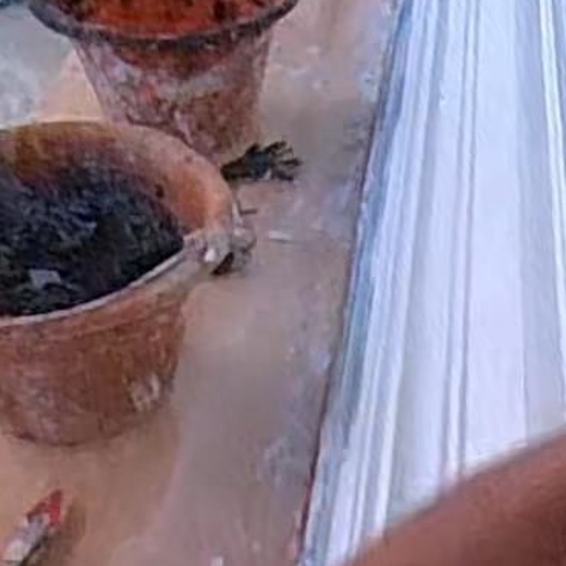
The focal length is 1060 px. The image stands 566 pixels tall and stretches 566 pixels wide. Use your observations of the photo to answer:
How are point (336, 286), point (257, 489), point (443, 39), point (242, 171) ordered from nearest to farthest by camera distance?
1. point (257, 489)
2. point (336, 286)
3. point (242, 171)
4. point (443, 39)

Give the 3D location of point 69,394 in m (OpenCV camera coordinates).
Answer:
(-0.151, 0.079, 0.764)

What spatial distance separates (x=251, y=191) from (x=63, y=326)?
15.31 inches

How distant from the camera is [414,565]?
41.9 centimetres

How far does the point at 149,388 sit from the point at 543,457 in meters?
0.45

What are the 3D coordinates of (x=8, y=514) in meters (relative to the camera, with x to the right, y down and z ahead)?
(-0.193, 0.163, 0.759)

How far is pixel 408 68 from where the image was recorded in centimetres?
112.4

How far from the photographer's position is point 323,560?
2.071ft

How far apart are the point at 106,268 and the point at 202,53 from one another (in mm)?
344

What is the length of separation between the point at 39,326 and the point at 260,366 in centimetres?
22.7

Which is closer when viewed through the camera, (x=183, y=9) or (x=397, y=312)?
(x=397, y=312)

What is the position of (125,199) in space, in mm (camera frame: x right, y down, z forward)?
(-115, -62, 791)

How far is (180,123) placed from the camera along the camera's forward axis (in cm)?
107.0

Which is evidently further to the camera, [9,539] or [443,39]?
[443,39]

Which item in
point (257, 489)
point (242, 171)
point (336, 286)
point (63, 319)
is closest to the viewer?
point (63, 319)

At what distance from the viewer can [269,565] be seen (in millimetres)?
718

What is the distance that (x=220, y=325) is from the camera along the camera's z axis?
885 millimetres

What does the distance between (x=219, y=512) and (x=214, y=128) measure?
18.43 inches

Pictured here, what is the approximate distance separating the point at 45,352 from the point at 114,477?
0.393 feet

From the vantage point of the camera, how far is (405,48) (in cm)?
115.9

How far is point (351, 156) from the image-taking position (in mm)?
1107

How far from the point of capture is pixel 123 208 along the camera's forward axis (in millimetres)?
781

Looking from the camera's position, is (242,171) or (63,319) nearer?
(63,319)
